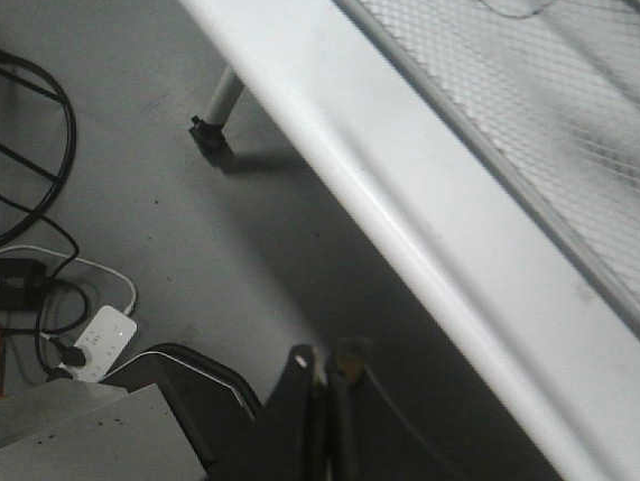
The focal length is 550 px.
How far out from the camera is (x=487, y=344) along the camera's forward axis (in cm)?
22.5

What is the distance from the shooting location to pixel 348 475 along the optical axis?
0.070m

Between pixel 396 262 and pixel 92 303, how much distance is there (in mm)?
865

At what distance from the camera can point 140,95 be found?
1.090 m

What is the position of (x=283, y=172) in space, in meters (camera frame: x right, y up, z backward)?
(-0.068, 0.126, -1.011)

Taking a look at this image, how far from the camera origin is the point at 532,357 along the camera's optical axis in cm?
22.3

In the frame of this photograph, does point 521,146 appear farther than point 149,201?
No

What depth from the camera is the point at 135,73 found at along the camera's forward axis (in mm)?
1107

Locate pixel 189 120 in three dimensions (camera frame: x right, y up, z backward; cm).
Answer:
(-25.1, 23.1, -106.2)

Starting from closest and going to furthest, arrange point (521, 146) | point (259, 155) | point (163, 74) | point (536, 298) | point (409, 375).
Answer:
point (536, 298) < point (521, 146) < point (409, 375) < point (259, 155) < point (163, 74)

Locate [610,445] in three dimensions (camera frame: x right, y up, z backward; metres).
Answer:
(0.109, -0.077, -0.211)

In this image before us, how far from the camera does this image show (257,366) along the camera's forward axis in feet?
3.015

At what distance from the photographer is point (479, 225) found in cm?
24.1

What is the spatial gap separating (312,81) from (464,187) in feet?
0.295

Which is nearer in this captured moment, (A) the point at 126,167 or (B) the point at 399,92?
(B) the point at 399,92

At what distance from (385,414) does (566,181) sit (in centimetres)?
19.5

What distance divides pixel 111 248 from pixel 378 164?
0.857m

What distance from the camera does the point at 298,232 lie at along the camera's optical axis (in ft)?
3.200

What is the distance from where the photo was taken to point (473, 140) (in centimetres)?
25.4

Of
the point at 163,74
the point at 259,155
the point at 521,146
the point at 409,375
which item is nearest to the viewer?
the point at 521,146

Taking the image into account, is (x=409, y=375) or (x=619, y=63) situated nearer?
(x=619, y=63)

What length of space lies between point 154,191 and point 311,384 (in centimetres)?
99.2

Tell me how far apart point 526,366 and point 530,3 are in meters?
0.175
